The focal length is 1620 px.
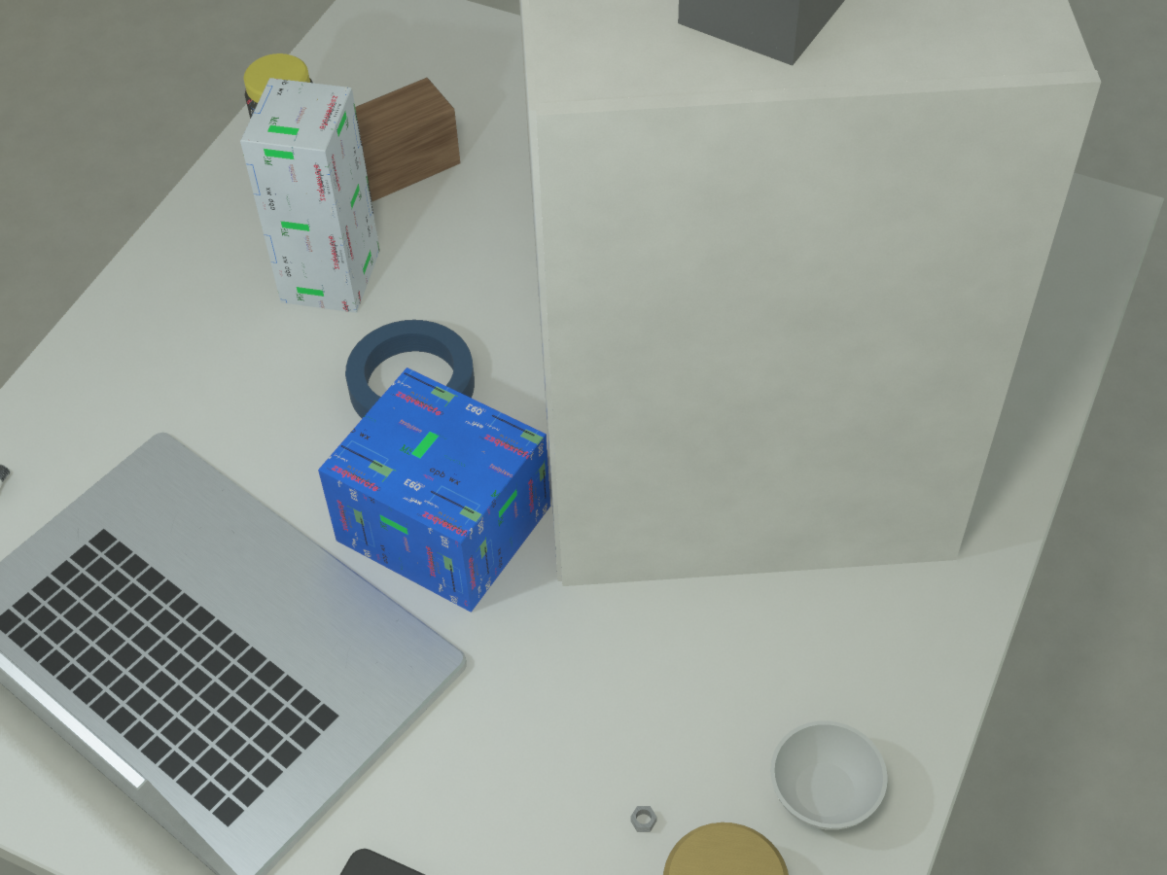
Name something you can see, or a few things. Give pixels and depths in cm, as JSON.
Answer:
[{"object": "box", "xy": [438, 487], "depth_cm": 120.1}]

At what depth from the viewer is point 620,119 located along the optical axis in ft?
2.90

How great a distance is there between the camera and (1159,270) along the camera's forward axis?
8.422 feet

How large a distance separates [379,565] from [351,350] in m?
0.23

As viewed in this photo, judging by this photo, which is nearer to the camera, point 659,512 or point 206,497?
point 659,512

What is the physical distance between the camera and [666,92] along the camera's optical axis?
888 mm

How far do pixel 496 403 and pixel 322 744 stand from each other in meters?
0.34

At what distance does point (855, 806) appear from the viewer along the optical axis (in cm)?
114.0

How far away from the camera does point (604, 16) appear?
0.93m

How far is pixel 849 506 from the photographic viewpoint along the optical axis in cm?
120.0

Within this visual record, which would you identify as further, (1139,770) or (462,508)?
(1139,770)

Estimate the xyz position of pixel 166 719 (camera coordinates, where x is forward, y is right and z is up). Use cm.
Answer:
(118.5, -30.5, -20.7)

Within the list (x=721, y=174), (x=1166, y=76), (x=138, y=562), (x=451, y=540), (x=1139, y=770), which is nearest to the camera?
(x=721, y=174)

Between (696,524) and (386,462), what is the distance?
0.24m

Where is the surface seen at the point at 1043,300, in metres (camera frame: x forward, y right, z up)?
(1.431, 0.407, 0.121)

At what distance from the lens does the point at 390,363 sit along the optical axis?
1403 millimetres

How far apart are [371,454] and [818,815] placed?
0.42 metres

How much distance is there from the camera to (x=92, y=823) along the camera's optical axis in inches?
45.29
